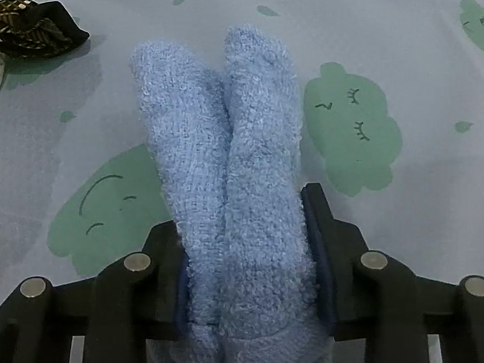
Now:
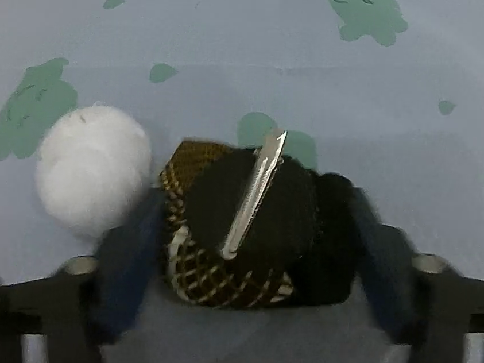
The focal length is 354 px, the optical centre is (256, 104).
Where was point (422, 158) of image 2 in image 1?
[136, 28]
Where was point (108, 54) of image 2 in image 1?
out of view
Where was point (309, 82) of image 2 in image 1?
out of view
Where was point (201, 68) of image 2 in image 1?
out of view
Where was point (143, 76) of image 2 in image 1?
hidden
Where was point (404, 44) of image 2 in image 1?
out of view
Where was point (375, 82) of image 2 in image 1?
out of view
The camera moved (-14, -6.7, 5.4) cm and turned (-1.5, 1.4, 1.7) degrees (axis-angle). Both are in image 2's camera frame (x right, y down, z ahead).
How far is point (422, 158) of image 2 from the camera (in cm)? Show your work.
Same point in image 1: (136, 28)
Lens distortion: too large to triangulate
Depth by eye ≈ 13.0 cm
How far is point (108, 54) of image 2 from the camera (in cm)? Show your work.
Same point in image 1: out of view, so can't triangulate
Depth by eye ≈ 16.7 cm
